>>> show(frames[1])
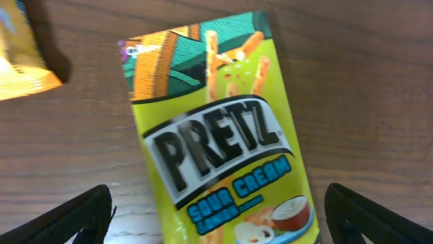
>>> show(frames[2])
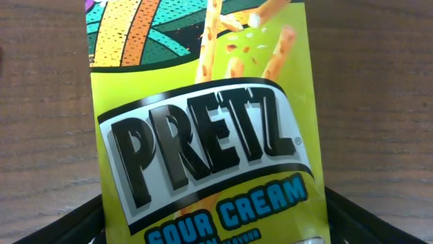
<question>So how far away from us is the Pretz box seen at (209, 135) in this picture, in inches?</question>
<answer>2.6in</answer>
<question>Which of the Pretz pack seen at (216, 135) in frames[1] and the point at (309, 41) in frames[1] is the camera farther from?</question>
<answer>The point at (309, 41) in frames[1]</answer>
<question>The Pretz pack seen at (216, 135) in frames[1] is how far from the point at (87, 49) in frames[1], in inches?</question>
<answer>3.9in</answer>
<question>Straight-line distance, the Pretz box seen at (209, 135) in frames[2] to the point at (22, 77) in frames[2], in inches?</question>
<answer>3.7in</answer>
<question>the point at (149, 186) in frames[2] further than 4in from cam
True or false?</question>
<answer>False</answer>
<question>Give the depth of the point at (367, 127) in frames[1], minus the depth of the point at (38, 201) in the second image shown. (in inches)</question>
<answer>1.6in</answer>
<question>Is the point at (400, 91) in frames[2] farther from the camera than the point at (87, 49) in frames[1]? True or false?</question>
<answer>False</answer>
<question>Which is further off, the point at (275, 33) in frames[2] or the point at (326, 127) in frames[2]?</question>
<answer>The point at (326, 127) in frames[2]</answer>
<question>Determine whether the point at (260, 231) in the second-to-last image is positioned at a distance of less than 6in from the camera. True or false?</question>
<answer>True</answer>
